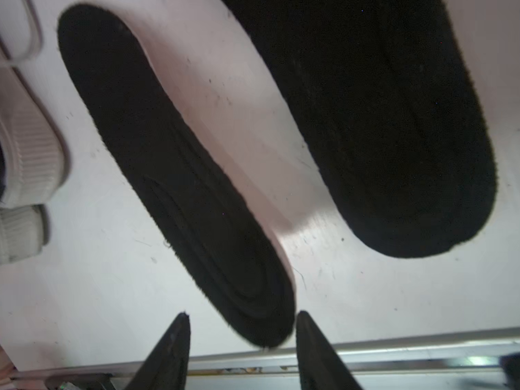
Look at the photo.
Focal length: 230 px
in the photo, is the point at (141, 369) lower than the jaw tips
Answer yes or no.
Yes.
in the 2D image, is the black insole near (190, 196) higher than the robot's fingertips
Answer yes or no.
Yes.
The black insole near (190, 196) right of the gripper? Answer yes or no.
No
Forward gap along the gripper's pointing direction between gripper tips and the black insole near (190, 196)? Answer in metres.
Close to 0.077 metres.
